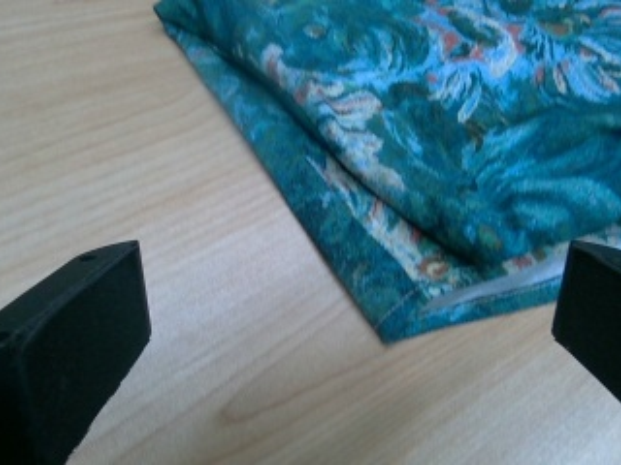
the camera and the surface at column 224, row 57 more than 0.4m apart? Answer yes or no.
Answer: No.
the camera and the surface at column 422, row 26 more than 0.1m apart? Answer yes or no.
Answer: Yes.
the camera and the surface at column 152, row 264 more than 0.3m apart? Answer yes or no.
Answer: No.
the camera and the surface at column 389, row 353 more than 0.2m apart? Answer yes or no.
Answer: No.
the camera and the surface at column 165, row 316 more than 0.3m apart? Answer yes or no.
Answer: No.
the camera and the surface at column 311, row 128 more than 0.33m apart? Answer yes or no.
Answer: No.
